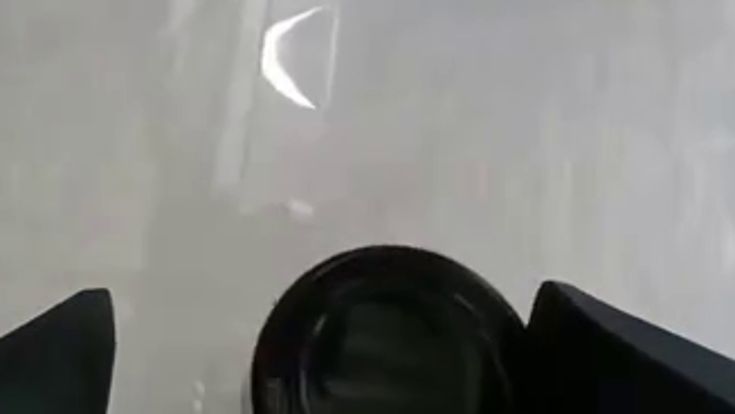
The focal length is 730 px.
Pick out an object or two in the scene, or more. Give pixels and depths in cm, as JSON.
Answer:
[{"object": "black-lidded jar", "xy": [394, 399], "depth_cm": 11.3}]

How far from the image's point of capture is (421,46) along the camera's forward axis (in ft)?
0.846

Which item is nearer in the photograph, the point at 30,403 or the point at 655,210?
the point at 30,403

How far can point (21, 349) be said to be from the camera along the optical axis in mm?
78

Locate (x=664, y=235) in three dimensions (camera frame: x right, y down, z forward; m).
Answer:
(0.091, 0.009, 0.241)

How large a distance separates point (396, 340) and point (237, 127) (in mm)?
136

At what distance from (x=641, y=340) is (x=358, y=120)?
161 millimetres

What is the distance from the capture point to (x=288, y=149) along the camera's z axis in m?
0.236

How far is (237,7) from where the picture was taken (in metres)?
0.255

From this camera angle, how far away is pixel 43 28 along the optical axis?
0.794 ft

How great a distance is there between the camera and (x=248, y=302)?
0.215 m

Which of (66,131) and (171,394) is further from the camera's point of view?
(66,131)

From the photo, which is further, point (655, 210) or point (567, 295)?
point (655, 210)

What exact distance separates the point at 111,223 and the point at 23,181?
1.27 inches

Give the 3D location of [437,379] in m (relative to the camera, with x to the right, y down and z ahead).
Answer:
(0.010, 0.026, 0.115)

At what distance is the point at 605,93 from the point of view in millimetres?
259

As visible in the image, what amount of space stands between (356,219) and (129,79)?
3.50 inches

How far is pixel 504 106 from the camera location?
252 mm
